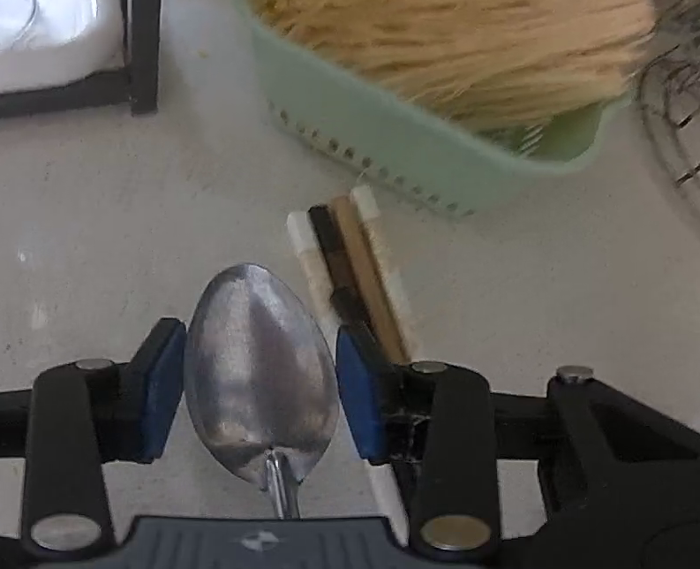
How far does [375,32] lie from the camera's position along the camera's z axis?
0.721ft

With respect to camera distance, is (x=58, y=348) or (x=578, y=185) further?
(x=578, y=185)

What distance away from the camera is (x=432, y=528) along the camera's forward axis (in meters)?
0.068

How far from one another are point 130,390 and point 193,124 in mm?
166

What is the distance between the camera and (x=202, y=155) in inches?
9.51

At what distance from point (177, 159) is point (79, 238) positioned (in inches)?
1.95

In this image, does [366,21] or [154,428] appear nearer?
[154,428]

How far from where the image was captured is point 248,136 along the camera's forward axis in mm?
251

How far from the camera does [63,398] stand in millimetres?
89

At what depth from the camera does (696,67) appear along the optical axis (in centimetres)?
29.4

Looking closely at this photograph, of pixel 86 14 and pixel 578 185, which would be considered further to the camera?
pixel 578 185

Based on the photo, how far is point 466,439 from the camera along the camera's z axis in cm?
8.7

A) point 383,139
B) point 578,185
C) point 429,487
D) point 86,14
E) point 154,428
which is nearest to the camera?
point 429,487

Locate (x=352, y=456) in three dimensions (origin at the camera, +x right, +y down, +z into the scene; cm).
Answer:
(0.2, 5.4, 20.3)

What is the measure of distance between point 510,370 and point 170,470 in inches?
4.75

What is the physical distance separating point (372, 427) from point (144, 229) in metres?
0.137

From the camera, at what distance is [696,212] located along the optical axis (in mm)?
300

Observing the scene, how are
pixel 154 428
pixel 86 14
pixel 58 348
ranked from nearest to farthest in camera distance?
pixel 154 428 < pixel 58 348 < pixel 86 14

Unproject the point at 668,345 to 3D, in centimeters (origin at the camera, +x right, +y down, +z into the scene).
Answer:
(13.5, 2.9, 25.7)

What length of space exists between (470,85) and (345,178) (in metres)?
0.062

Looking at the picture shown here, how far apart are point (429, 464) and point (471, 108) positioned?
0.561 ft

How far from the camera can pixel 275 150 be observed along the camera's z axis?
0.825 feet

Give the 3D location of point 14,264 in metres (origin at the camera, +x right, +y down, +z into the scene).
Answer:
(-0.111, -0.004, 0.201)
